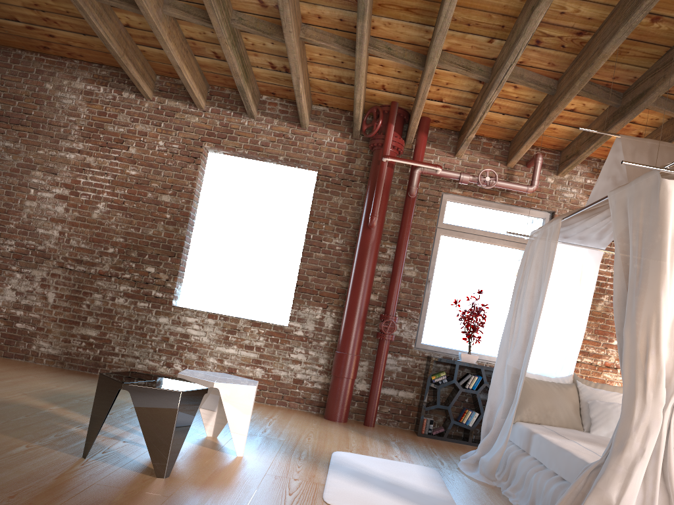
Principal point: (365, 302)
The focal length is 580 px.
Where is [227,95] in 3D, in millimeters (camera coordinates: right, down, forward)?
(-1557, -2321, 6482)

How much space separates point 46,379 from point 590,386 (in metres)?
5.03

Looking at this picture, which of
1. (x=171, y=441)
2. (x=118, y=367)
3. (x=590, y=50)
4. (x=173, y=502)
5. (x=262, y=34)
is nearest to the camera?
(x=173, y=502)

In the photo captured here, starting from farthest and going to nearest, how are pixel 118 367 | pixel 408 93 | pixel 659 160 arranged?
pixel 118 367, pixel 408 93, pixel 659 160

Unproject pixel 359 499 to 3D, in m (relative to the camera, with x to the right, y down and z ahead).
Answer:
(-0.04, 1.16, 3.43)

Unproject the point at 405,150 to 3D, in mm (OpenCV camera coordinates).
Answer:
(440, -1712, 6514)

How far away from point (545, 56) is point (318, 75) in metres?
2.21

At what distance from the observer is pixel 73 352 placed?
6.32m

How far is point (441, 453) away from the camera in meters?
5.39

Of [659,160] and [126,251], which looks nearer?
[659,160]

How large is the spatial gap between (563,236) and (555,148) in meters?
1.84

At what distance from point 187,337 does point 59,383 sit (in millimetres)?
1349

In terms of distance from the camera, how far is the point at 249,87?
591 cm

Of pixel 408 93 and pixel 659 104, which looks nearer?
pixel 659 104

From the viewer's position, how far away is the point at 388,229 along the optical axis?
21.2 ft

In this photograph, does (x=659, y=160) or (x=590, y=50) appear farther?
(x=590, y=50)

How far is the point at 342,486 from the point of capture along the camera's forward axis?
12.0 ft

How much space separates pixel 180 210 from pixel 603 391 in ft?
15.4

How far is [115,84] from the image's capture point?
645 centimetres

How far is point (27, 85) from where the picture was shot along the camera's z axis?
21.1ft

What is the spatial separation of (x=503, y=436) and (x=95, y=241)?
4764mm

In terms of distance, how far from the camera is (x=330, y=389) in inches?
241

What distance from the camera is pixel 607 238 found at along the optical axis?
16.8 ft
